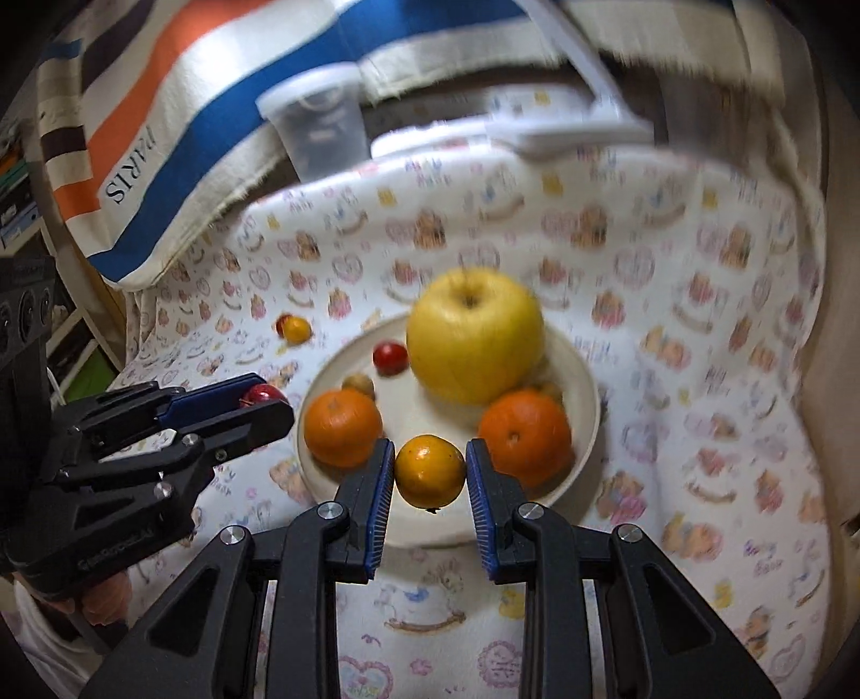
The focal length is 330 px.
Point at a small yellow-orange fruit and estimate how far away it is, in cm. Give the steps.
Position in the image: (430, 472)
Edge pixels: (412, 506), (445, 440)
Span in the image = sqrt((445 - 412)^2 + (506 - 440)^2) = 74 px
Real span ≈ 2.7 cm
Depth = focal length * real span / span in the image = 330 * 2.7 / 74 = 12.0 cm
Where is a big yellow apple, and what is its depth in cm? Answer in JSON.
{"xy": [476, 341], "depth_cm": 17.2}
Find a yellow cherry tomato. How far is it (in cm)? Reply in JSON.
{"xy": [293, 328], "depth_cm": 31.8}
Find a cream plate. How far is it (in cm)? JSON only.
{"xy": [582, 387], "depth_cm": 19.2}
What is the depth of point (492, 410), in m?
0.171
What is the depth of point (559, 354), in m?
0.220
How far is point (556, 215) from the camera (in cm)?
22.0
